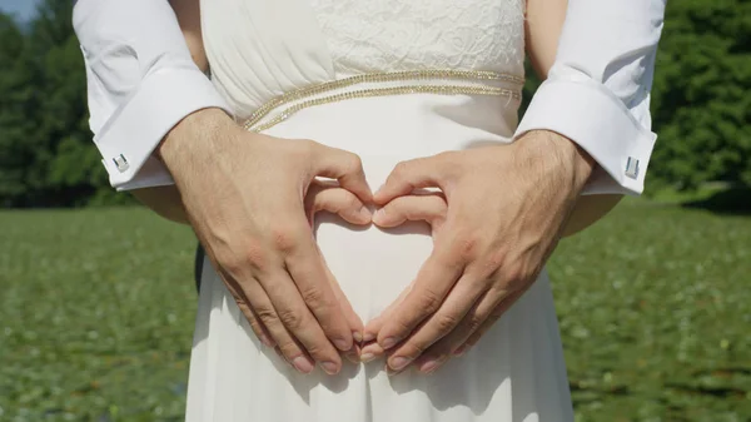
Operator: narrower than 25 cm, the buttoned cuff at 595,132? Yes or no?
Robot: Yes
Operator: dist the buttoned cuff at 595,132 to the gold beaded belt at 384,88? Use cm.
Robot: About 16.8 cm
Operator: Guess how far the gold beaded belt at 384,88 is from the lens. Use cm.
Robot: About 104.5 cm
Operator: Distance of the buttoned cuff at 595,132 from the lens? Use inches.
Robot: About 39.0 in
